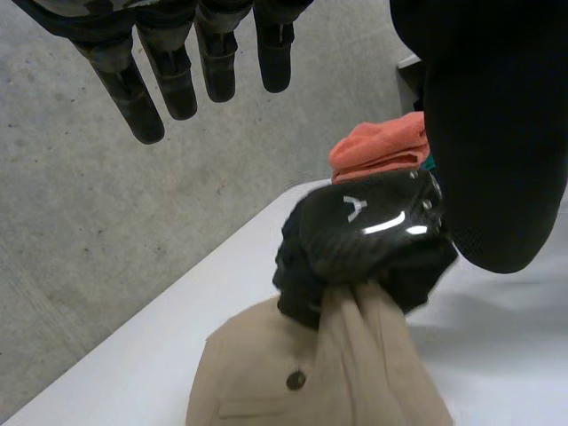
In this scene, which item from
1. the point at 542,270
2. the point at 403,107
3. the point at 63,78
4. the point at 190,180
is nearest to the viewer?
the point at 542,270

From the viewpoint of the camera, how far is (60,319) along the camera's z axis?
1.886 feet

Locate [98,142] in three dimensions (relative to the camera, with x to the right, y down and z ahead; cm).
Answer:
(-34.5, -13.6, 64.0)

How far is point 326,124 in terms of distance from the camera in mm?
1169

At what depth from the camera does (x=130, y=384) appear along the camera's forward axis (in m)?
0.45

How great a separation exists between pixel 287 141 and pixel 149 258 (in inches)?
20.68

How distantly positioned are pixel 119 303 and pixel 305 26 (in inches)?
38.99

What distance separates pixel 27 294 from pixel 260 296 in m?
0.37

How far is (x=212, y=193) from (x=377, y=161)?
1.298 ft

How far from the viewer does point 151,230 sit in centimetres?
70.2

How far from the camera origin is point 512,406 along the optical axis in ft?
0.78

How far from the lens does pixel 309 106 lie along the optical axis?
43.61 inches

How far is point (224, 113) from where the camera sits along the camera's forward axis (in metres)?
0.86

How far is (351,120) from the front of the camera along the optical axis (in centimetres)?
129.1

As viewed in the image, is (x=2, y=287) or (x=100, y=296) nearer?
(x=2, y=287)

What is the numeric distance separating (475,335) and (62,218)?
62.4 cm

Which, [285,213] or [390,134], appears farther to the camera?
[285,213]

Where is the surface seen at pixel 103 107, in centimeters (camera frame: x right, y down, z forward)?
(-34.2, -20.4, 65.2)

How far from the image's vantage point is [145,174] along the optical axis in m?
0.70

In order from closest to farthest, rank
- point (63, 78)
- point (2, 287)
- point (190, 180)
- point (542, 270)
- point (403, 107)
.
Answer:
point (542, 270), point (2, 287), point (63, 78), point (190, 180), point (403, 107)

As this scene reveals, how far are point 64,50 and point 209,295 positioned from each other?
503 millimetres

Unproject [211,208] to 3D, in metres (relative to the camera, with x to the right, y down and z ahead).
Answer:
(-0.170, -0.018, 0.812)

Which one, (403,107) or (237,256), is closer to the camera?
(237,256)
